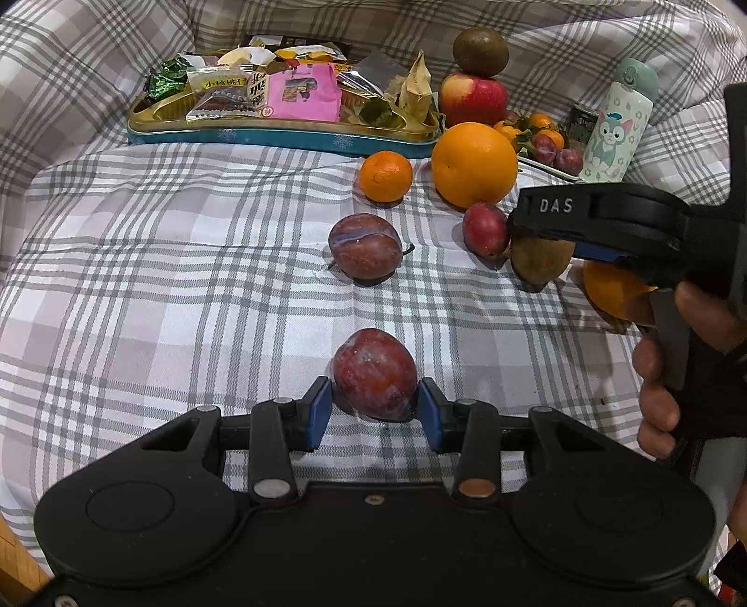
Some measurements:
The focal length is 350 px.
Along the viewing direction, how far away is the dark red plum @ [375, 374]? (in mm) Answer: That's 138 mm.
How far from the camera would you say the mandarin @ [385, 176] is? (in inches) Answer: The mandarin @ [385, 176] sits about 9.2 in away.
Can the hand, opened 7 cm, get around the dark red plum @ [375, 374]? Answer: Yes
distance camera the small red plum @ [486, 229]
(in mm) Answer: 221 mm.
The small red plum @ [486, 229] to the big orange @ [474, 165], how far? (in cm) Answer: I'd say 5.3 cm.
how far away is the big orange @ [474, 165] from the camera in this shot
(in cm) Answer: 23.2 cm from the camera.
